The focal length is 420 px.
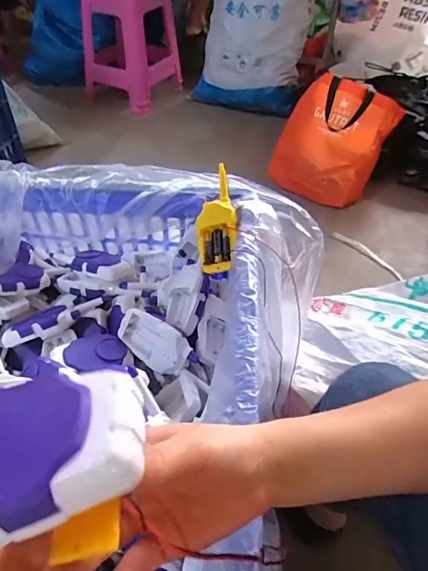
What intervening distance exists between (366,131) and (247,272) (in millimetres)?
920

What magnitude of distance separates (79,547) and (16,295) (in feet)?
1.76

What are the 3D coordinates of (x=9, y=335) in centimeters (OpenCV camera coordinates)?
(-30.8, 7.4, 60.8)

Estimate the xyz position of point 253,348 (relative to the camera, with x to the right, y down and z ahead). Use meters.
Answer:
(0.040, 0.067, 0.463)

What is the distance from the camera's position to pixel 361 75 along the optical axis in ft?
5.54

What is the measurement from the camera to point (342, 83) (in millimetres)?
1154

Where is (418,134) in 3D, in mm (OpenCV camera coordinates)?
(635, -479, 1381)

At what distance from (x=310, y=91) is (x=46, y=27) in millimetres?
1348

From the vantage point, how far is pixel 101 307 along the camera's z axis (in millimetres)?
667

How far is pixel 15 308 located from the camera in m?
0.64

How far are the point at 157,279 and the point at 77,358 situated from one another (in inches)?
8.39

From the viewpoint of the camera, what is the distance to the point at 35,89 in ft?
6.52

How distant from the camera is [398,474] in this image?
301mm

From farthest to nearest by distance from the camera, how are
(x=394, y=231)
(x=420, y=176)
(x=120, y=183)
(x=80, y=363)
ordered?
(x=420, y=176) > (x=394, y=231) > (x=120, y=183) > (x=80, y=363)

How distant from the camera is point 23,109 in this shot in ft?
5.05

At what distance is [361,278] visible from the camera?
3.846 feet

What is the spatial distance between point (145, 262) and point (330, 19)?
1691mm

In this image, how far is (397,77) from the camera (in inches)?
64.59

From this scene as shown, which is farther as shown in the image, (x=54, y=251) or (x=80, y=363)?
(x=54, y=251)

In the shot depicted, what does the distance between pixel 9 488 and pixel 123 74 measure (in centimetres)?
192.4

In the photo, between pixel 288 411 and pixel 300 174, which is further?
pixel 300 174

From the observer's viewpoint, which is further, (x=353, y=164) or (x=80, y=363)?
(x=353, y=164)

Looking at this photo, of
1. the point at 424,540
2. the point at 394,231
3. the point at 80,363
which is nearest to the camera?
the point at 424,540
